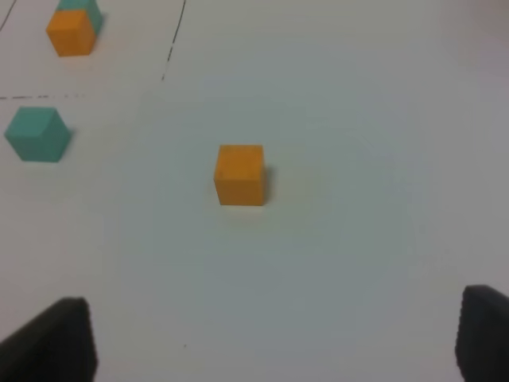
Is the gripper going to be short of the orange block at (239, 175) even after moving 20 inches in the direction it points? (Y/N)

N

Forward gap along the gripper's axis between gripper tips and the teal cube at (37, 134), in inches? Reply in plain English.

About 14.1 inches, forward only.

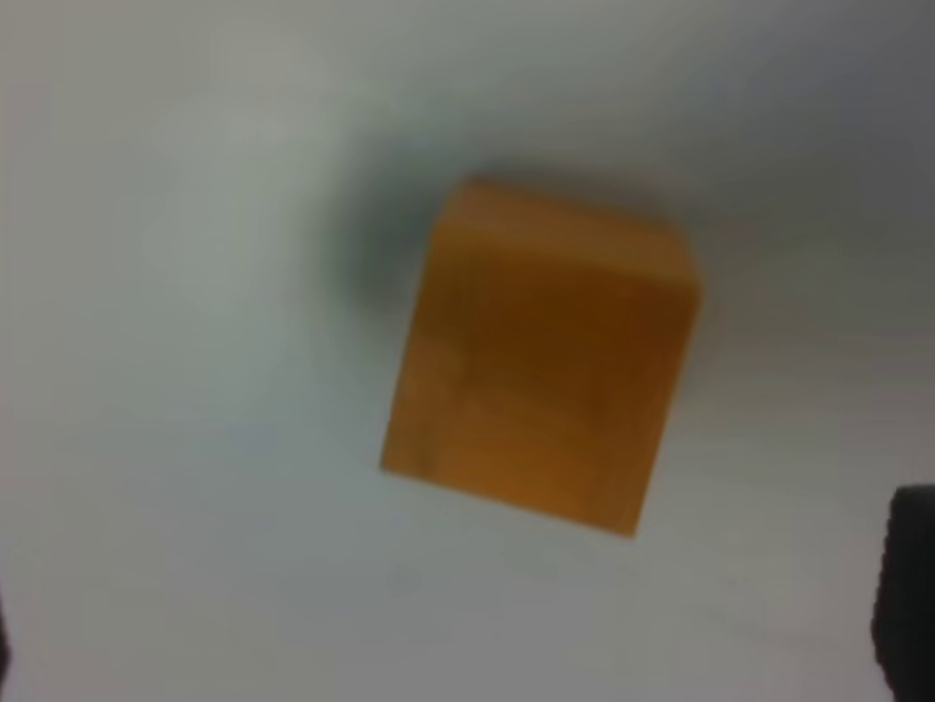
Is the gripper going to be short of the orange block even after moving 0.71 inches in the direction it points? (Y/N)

Y

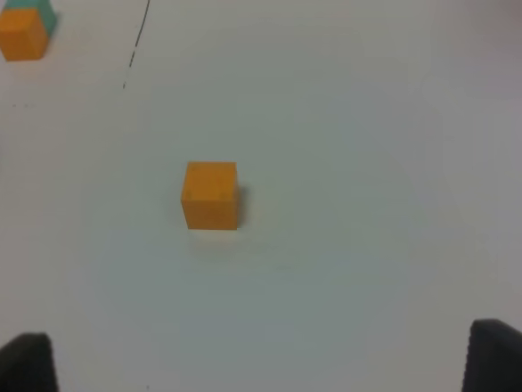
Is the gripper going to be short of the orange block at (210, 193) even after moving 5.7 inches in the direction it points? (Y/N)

Y

